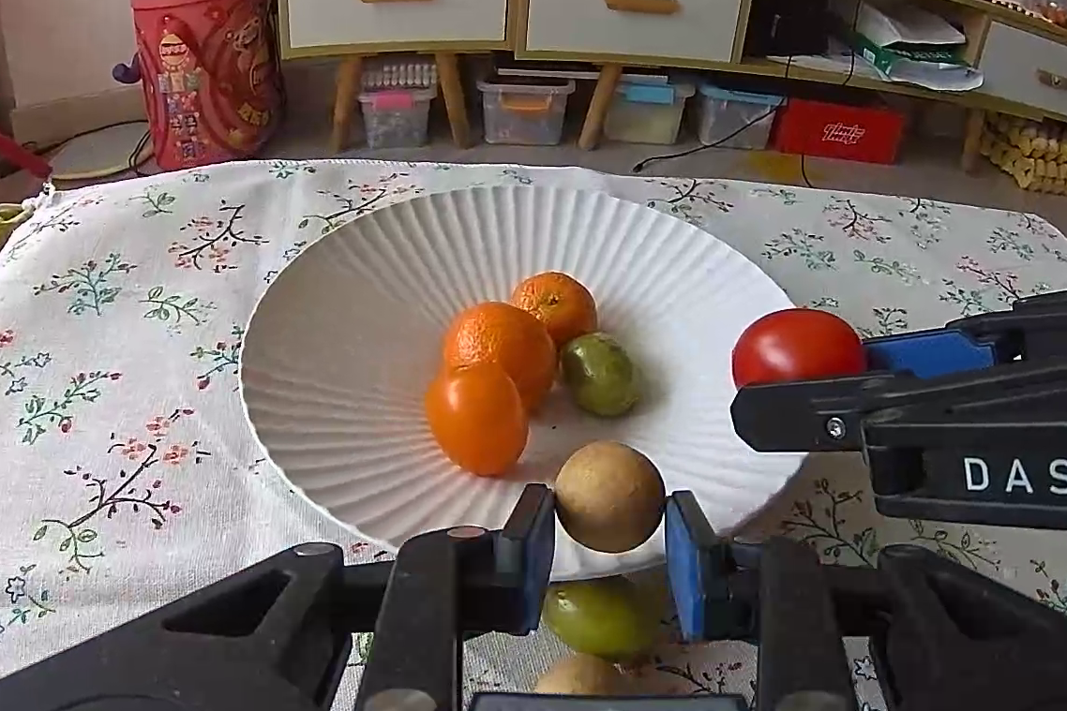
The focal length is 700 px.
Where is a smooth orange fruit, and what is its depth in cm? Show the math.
Pixel: (475, 411)
Edge pixels: (469, 366), (485, 475)
Apparent size = √((485 − 469)² + (475 − 366)²) = 110 px
Actual size ≈ 3.6 cm
Depth = focal length × actual size ÷ apparent size = 700 × 3.6 ÷ 110 = 22.9 cm
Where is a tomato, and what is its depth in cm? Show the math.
Pixel: (798, 343)
Edge pixels: (734, 351), (858, 337)
Apparent size = √((858 − 734)² + (351 − 337)²) = 125 px
Actual size ≈ 3.5 cm
Depth = focal length × actual size ÷ apparent size = 700 × 3.5 ÷ 125 = 19.6 cm
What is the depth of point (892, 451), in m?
0.111
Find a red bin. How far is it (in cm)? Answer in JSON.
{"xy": [209, 77], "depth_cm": 97.1}
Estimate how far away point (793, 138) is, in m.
1.316
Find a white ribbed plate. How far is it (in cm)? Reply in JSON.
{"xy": [345, 334], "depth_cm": 25.7}
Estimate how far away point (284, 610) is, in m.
0.076
